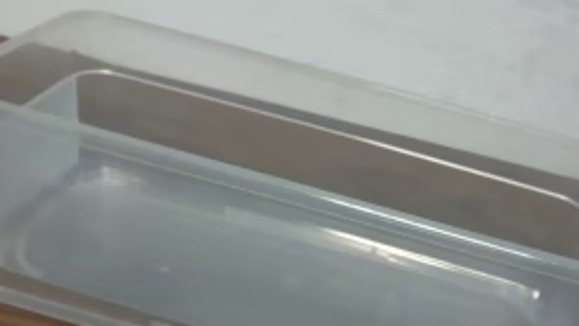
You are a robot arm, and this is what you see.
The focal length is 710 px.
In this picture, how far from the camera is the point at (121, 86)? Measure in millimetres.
Around 437 millimetres
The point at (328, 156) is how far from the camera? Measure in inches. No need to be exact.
Around 17 inches
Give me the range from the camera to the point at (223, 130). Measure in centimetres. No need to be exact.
Around 44 centimetres
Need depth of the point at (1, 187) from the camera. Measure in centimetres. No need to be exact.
Around 34 centimetres
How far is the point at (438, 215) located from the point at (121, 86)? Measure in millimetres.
Around 203 millimetres
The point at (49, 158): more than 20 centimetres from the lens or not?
Yes
